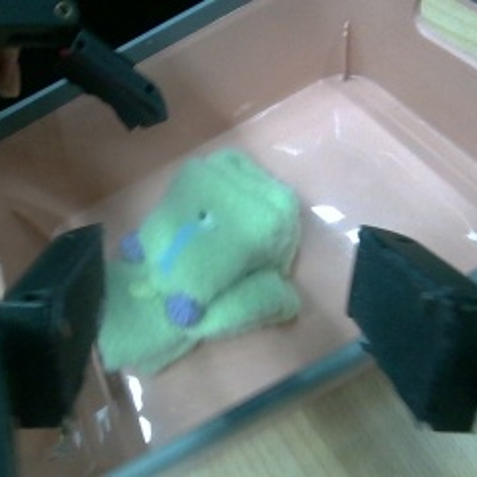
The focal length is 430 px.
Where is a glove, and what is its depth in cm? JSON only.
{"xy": [213, 259], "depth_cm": 19.3}
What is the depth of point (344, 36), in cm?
27.0
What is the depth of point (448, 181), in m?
0.234
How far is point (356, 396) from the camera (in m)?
0.195
